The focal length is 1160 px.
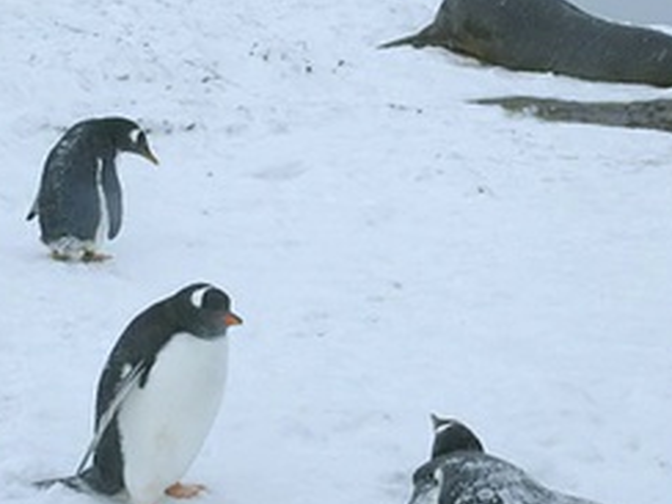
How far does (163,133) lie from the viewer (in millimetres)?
14121

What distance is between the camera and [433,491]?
18.9 feet

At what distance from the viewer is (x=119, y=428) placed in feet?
18.7

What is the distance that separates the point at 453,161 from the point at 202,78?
4.52m

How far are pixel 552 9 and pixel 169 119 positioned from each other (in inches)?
263

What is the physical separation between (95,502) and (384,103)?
10432mm

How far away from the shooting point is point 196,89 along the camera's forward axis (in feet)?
51.2

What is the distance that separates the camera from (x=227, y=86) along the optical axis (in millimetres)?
15878

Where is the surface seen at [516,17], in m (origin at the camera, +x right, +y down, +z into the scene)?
(2.75, -3.58, 17.77)

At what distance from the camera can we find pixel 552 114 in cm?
1500

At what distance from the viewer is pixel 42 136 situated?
13.3 metres

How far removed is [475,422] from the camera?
7325mm

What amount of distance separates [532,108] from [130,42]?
19.1 feet

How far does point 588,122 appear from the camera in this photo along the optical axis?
14.6 m

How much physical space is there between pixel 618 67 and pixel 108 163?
9.63m

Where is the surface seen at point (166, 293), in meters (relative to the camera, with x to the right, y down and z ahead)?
(-1.36, 0.33, 9.28)

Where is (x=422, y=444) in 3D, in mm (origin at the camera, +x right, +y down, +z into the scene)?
(507, 1136, 7009)
